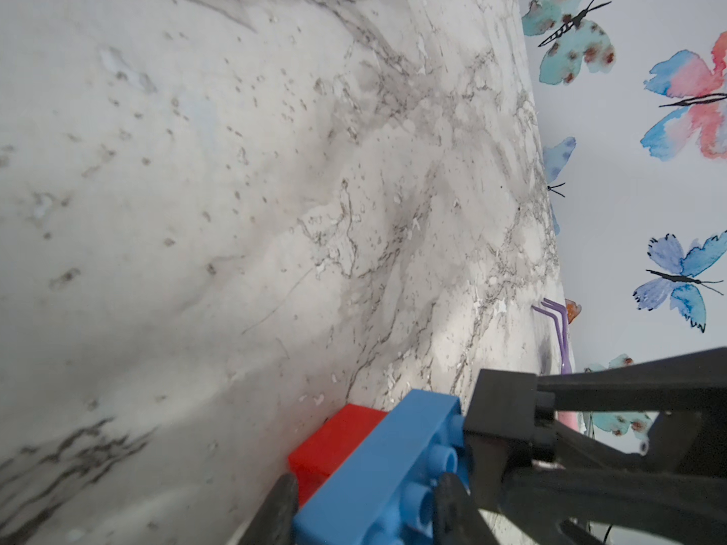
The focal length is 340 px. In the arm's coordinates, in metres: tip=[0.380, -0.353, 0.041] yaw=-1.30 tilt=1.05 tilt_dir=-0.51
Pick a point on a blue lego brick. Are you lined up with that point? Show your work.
Blue lego brick: at (364, 527)
Going straight down, the gripper lands at: (360, 487)
Gap right in the picture ~ -0.015 m
Gap up in the picture ~ -0.001 m
Picture right, in the arm's axes = (cos(yaw), sin(yaw)) = (cos(-1.30), sin(-1.30)) = (0.267, -0.964)
Picture up, in the arm's axes = (-sin(yaw), cos(yaw)) = (0.964, 0.267)
Move = gap right * picture right + gap up * picture up = -0.015 * (0.267, -0.964) + (-0.001) * (0.964, 0.267) = (-0.005, 0.014) m
New position = tip + move = (0.380, -0.353) + (-0.005, 0.014) = (0.375, -0.339) m
Length of the move = sqrt((-0.005)**2 + 0.014**2) = 0.015 m
Lined up (within 0.02 m)? 0.015 < 0.02, so yes
